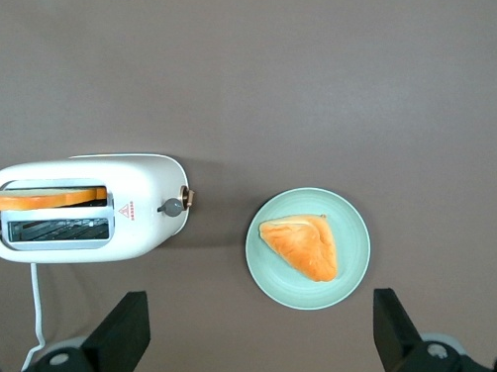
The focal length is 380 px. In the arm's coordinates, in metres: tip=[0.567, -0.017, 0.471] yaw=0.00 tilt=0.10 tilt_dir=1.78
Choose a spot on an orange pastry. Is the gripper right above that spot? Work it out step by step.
Orange pastry: pixel (300, 238)
Going straight down, the gripper lands at: (290, 178)
Gap right in the image: about 0.015 m
Gap up in the image: about -0.091 m
Image right, in the arm's axes = (cos(yaw), sin(yaw)) = (cos(0.00), sin(0.00)) = (1.000, 0.000)
Image up, in the arm's axes = (-sin(yaw), cos(yaw)) = (0.000, 1.000)
Move = gap right * image right + gap up * image up = 0.015 * (1.000, 0.000) + (-0.091) * (0.000, 1.000) = (0.015, -0.091) m
Goal = tip + move = (0.567, -0.017) + (0.015, -0.091) = (0.582, -0.108) m
Length of the move = sqrt(0.015^2 + (-0.091)^2) = 0.092 m
Lined up (within 0.02 m)? 0.092 >= 0.02, so no
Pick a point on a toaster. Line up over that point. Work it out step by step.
Toaster: pixel (138, 207)
Going straight down, the gripper lands at: (290, 178)
Gap right in the image: about -0.185 m
Gap up in the image: about -0.017 m
Image right, in the arm's axes = (cos(yaw), sin(yaw)) = (cos(0.00), sin(0.00)) = (1.000, 0.000)
Image up, in the arm's axes = (-sin(yaw), cos(yaw)) = (0.000, 1.000)
Move = gap right * image right + gap up * image up = -0.185 * (1.000, 0.000) + (-0.017) * (0.000, 1.000) = (-0.185, -0.017) m
Goal = tip + move = (0.567, -0.017) + (-0.185, -0.017) = (0.382, -0.034) m
Length of the move = sqrt((-0.185)^2 + (-0.017)^2) = 0.186 m
Lined up to begin with (within 0.02 m)? 0.186 >= 0.02, so no
